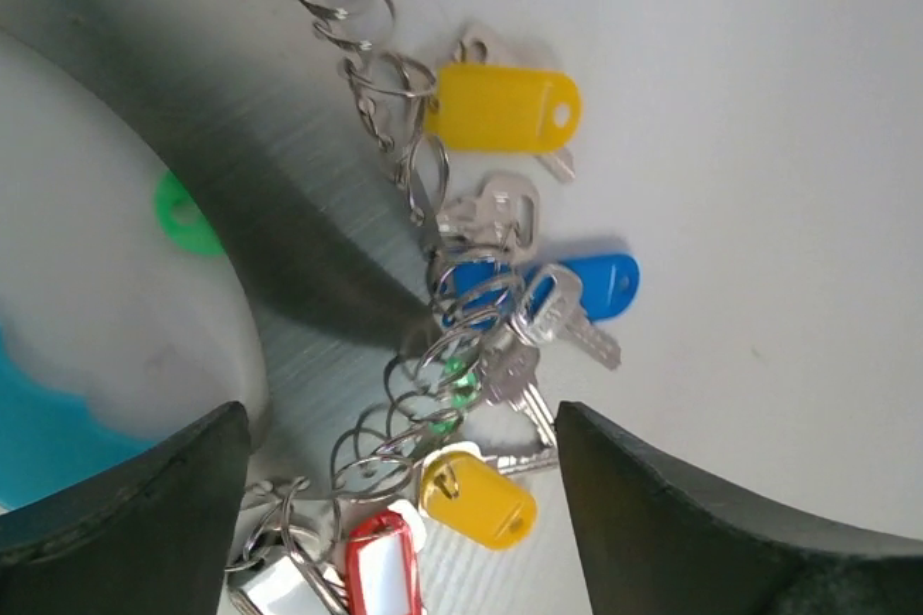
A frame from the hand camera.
> Which way is the light-blue grip at pixel (12, 431) from the fingertips, left or right, and how far? I need it in inches. Round it.
3 inches left or so.
> What is the lateral distance, with direction, from the gripper tips to the yellow-tagged key at pixel (503, 109)? I need it in inches. Round it.
1 inch right or so.
